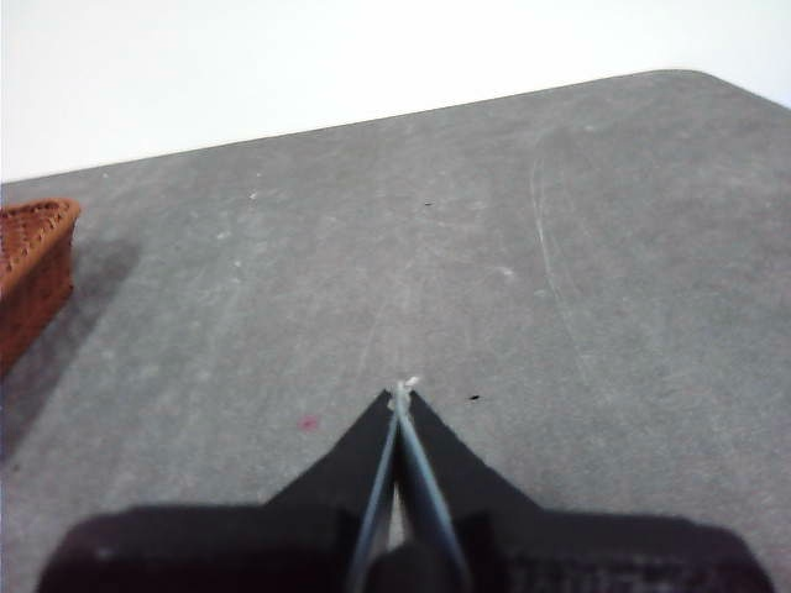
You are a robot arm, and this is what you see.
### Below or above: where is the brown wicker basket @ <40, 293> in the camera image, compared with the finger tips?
above

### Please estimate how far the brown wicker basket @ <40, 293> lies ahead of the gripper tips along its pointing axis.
25.1 centimetres

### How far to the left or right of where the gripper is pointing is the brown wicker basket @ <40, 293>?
left 25.5 centimetres

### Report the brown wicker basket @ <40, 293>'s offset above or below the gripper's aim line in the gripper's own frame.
down 6.8 centimetres

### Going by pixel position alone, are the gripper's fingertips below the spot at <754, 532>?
no

